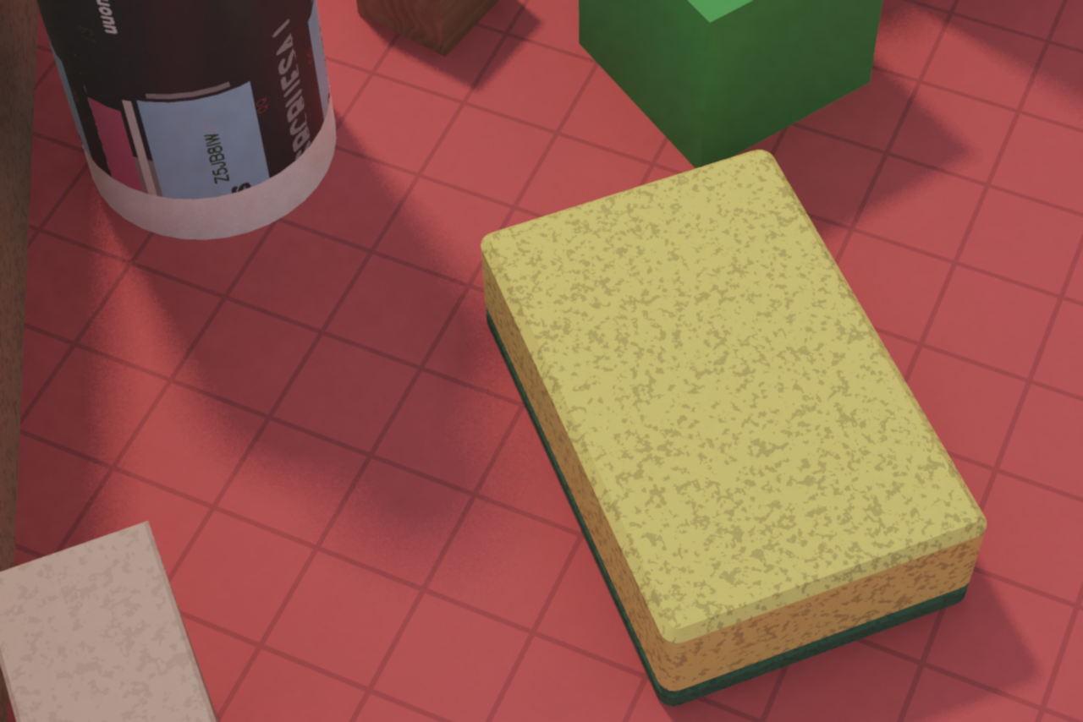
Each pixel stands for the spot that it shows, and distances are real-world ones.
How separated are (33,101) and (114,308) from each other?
0.223 feet

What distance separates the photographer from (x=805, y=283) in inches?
17.03

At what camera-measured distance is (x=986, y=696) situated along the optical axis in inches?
16.21

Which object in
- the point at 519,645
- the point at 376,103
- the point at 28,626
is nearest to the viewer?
the point at 28,626

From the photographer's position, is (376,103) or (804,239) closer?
(804,239)

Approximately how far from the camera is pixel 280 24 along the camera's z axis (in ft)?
1.450

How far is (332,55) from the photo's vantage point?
514 mm

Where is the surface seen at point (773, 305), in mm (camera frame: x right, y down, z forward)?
(48, -11, 430)

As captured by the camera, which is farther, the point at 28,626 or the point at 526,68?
the point at 526,68

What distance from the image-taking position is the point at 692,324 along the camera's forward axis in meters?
0.427

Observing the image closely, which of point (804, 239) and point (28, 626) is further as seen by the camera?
point (804, 239)

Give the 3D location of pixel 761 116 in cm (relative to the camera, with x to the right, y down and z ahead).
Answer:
(5.2, -5.8, 48.7)

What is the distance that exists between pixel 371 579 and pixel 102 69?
12.2 cm

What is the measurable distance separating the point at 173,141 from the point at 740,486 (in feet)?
0.485

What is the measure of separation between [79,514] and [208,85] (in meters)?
0.095

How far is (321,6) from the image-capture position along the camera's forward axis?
52.3cm

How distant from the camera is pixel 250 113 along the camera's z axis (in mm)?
453

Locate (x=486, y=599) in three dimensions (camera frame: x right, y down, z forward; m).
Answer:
(-0.011, 0.049, 0.427)

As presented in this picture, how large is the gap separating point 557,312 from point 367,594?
70mm

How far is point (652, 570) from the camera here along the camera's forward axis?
15.55 inches

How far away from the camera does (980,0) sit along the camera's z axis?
0.520 meters

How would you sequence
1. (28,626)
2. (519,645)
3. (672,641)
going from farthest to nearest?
(519,645)
(672,641)
(28,626)
